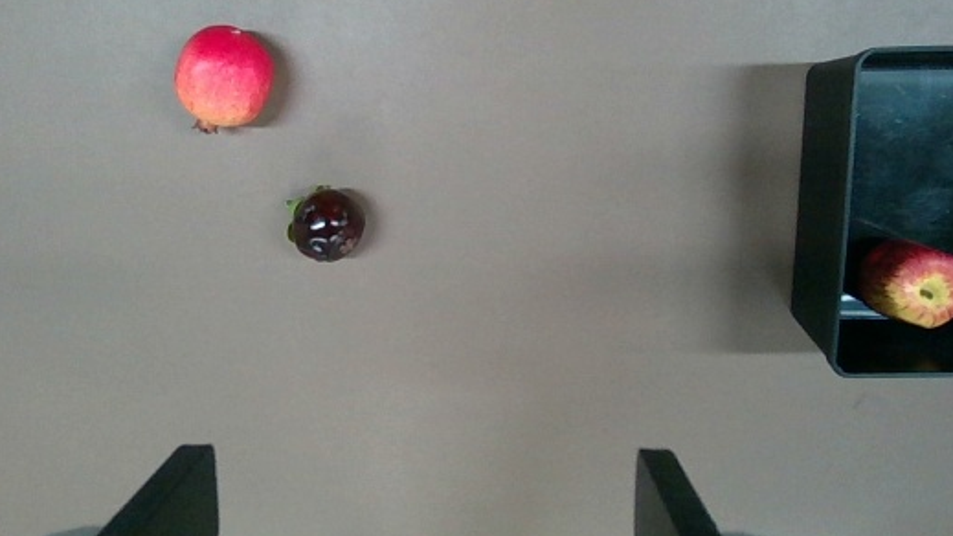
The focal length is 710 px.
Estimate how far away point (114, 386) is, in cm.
66.8
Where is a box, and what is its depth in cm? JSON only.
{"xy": [908, 125], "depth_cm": 59.0}
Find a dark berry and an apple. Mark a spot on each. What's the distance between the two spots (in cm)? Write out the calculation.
Dark berry: at (327, 223), depth: about 57.8 cm
Apple: at (915, 283), depth: about 55.1 cm
Gap in the image plane: about 46.5 cm
Depth gap = 57.8 - 55.1 = 2.7 cm
Total distance = sqrt(gap in the image plane^2 + depth gap^2) = sqrt(46.5^2 + 2.7^2) = 46.6 cm
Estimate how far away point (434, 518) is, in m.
0.682
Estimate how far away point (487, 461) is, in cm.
66.7
